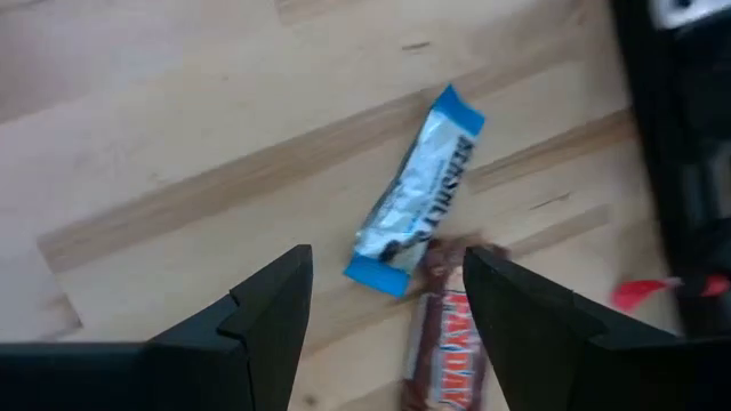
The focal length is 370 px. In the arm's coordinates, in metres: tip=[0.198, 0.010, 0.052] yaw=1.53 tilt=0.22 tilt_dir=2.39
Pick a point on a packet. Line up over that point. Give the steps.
Packet: at (409, 210)
Going straight down, the gripper lands at: (369, 220)
Error right in the picture ≈ 0.017 m
Error up in the picture ≈ 0.005 m
Picture right, in the arm's axes = (cos(yaw), sin(yaw)) = (cos(1.53), sin(1.53)) = (0.041, 0.999)
Picture up, in the arm's axes = (-sin(yaw), cos(yaw)) = (-0.999, 0.041)
Move = error right × picture right + error up × picture up = 0.017 × (0.041, 0.999) + 0.005 × (-0.999, 0.041) = (-0.004, 0.017) m
Target = tip + move = (0.198, 0.010) + (-0.004, 0.017) = (0.194, 0.027) m
Length of the move = √((-0.004)² + 0.017²) = 0.017 m
Lined up to begin with (within 0.02 m)? 0.017 < 0.02, so yes
